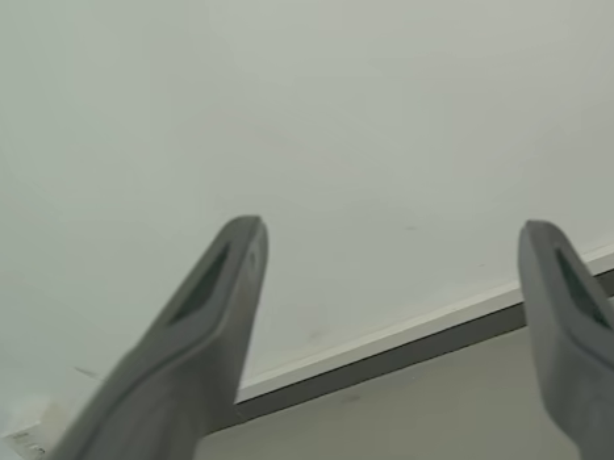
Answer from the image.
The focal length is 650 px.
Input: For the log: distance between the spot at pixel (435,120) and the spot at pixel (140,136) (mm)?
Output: 330 millimetres or so.
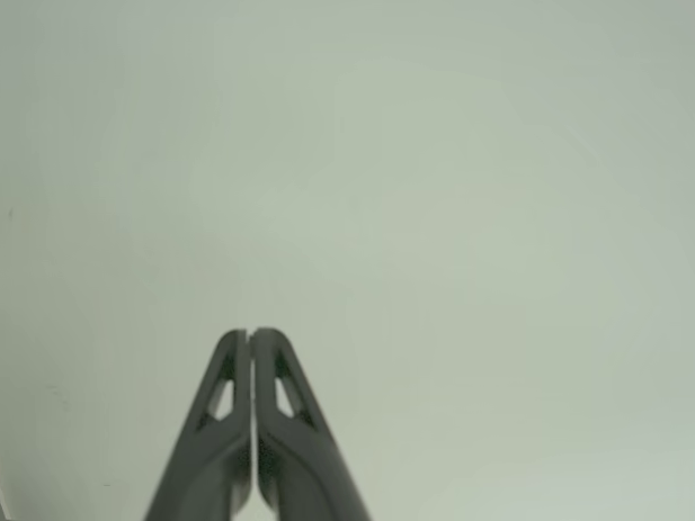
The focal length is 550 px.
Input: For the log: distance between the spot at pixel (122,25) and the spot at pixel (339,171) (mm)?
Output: 279 millimetres or so.
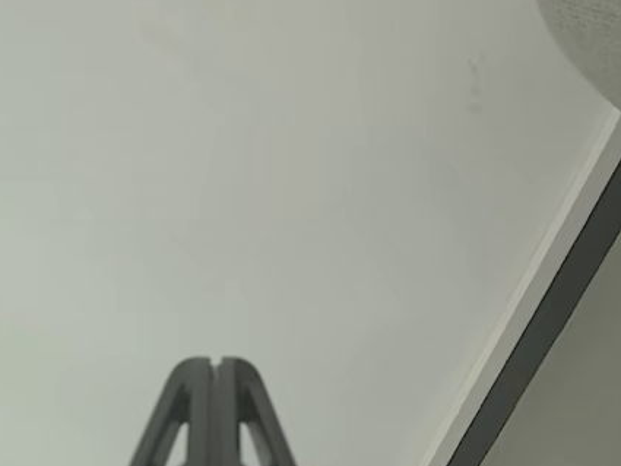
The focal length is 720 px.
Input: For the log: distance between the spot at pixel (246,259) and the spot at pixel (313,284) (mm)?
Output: 73 millimetres or so.
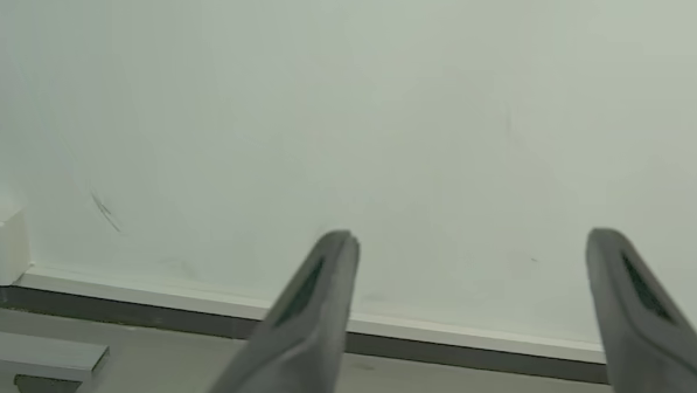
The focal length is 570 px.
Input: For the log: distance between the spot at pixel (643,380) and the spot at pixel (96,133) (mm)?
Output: 731 millimetres or so.
